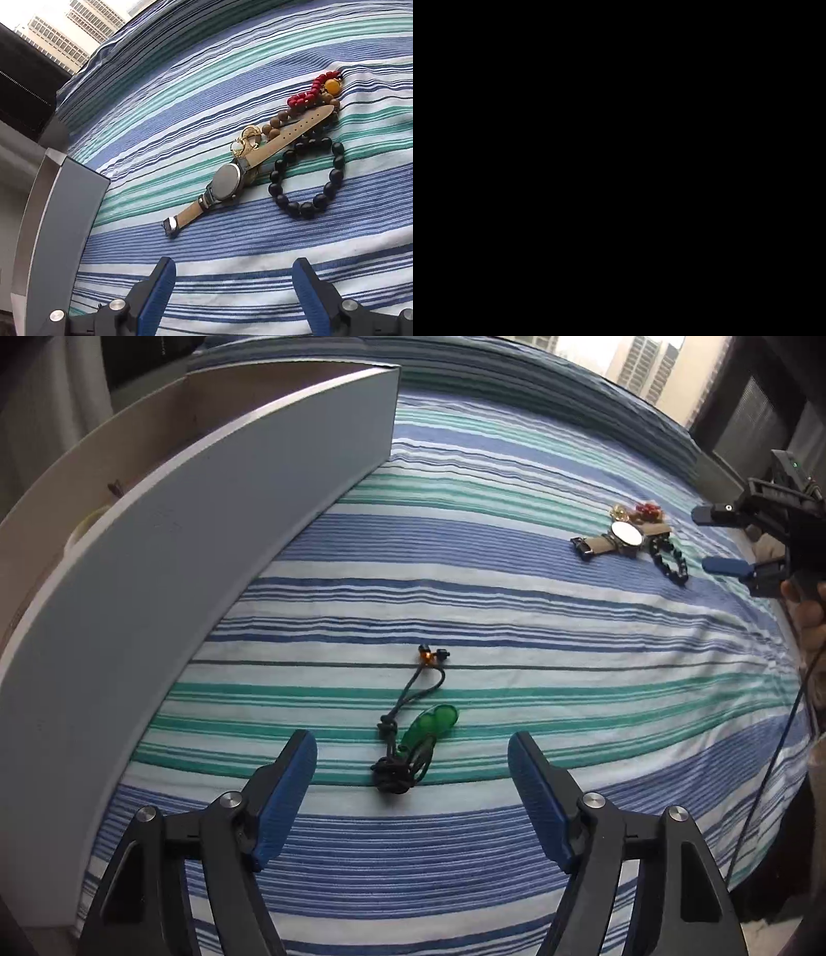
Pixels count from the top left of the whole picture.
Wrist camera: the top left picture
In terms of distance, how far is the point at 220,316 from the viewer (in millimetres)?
163

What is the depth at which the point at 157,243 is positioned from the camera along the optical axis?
0.804ft

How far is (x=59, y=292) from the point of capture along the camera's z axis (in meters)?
0.304

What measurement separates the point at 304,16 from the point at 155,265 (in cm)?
44.6

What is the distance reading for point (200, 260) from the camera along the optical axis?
0.202 metres

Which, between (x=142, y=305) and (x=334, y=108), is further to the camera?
(x=334, y=108)

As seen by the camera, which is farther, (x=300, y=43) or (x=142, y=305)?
(x=300, y=43)

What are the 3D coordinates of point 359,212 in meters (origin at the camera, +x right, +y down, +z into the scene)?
(0.116, 0.031, 0.139)

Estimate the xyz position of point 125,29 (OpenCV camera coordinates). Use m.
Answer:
(-0.223, -0.377, 0.485)

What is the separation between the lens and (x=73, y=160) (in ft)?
1.061

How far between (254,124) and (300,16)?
25.9cm

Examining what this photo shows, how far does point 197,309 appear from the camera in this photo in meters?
0.179

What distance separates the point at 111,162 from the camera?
1.349 ft

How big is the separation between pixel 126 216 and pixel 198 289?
16.5cm

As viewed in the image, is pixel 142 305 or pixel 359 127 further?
pixel 359 127

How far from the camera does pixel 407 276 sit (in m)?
0.094

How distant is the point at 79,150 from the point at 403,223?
72.8 centimetres
